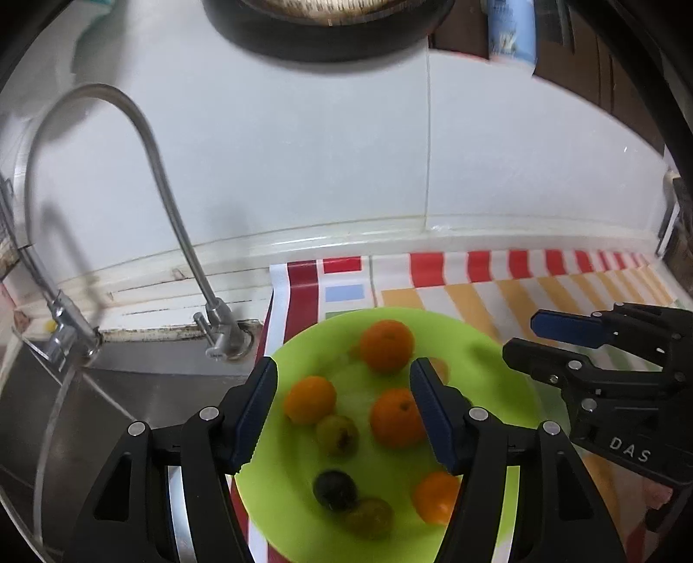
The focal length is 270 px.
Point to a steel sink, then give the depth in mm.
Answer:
(129, 402), 209 mm

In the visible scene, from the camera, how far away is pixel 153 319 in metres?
0.286

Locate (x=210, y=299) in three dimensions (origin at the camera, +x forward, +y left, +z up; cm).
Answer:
(21.7, 11.9, -0.4)

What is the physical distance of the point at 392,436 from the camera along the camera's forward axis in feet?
0.469

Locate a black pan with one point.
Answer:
(328,26)

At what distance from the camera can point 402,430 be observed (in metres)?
0.142

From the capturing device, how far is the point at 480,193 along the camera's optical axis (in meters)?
0.264

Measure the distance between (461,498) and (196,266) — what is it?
0.727 ft

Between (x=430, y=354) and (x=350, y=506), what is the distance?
135mm

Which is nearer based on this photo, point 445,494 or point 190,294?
point 445,494

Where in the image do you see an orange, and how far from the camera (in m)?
(385, 345), 0.188 m

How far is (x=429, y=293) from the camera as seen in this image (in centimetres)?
27.7

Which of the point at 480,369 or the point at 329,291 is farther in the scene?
the point at 329,291

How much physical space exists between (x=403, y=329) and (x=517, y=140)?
253mm

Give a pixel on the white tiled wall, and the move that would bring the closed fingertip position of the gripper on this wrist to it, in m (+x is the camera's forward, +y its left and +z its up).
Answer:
(346,151), offset (0.101, -0.003, 0.173)

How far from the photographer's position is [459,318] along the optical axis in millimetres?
247

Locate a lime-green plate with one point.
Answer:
[494, 349]

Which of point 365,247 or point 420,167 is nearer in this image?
point 420,167

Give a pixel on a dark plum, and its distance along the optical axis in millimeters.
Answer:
[334,489], 122 millimeters

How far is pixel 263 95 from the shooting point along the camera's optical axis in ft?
0.608

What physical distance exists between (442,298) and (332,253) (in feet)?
0.421

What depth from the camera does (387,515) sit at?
10.9 cm

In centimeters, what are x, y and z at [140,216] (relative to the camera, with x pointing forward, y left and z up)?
(24.7, 25.0, 9.6)
